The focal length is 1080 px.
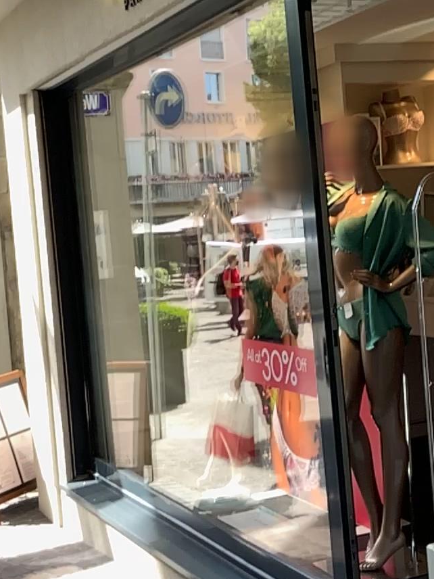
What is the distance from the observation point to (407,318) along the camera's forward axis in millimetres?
4126

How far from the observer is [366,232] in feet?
13.3

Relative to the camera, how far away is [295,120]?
3.59m

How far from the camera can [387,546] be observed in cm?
419

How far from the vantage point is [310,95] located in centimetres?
362

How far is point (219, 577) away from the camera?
15.0ft
